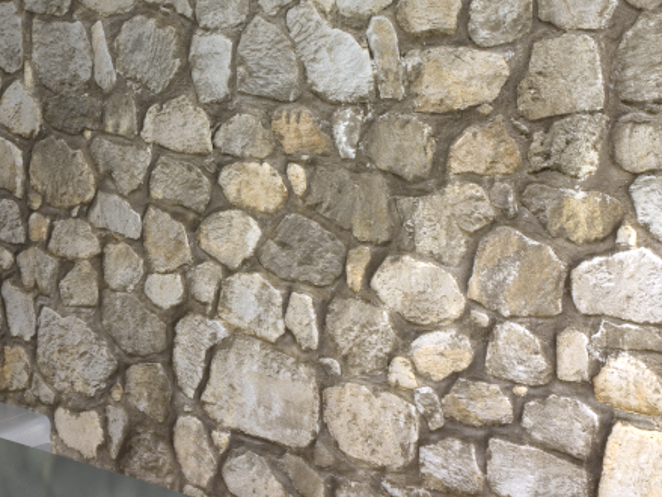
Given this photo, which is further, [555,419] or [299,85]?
[299,85]

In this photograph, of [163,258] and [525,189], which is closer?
[525,189]

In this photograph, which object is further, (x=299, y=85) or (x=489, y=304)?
(x=299, y=85)

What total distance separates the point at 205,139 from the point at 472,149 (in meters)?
0.68

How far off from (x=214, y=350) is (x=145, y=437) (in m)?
0.35

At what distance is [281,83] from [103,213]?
642 mm

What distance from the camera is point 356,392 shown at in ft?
9.32

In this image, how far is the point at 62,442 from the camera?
3.45 metres

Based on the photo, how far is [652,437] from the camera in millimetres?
2456

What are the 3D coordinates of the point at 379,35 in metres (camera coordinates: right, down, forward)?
(0.10, -0.43, 2.65)

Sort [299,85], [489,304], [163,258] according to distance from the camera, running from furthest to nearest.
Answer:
[163,258] > [299,85] > [489,304]

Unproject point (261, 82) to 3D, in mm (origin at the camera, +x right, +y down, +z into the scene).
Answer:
(-149, -357, 2843)

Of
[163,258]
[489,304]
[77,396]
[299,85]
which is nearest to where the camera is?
[489,304]

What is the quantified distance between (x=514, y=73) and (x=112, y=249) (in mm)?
1173

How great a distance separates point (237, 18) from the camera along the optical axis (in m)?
2.85

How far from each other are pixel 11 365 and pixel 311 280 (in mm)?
1048

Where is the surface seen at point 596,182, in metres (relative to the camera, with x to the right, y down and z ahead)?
(0.48, -0.12, 2.43)

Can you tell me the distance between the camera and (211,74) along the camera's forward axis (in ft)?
9.57

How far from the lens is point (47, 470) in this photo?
7.05 ft

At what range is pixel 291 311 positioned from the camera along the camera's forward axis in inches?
114

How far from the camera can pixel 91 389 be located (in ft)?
11.0

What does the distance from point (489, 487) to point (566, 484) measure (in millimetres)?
174

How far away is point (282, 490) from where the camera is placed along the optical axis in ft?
9.94
